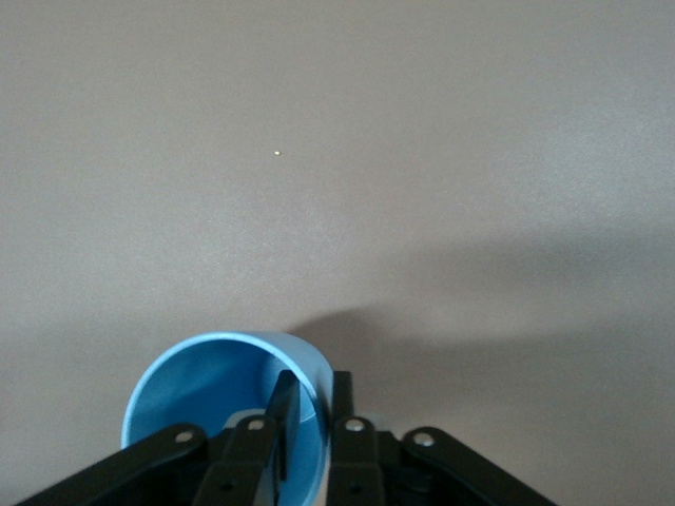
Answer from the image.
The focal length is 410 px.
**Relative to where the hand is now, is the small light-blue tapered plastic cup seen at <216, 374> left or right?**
left

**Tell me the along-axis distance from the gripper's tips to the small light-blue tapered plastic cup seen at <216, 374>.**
roughly 1.2 inches

